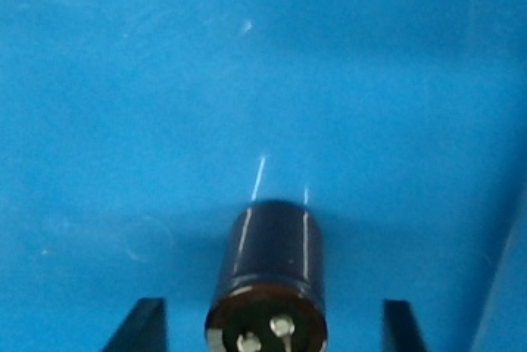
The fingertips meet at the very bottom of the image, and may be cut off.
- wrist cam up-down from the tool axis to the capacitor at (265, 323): 1.9 centimeters up.
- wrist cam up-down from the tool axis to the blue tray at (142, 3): 9.8 centimeters up.
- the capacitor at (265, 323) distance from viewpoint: 13.6 centimeters.
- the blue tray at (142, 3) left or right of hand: Left.
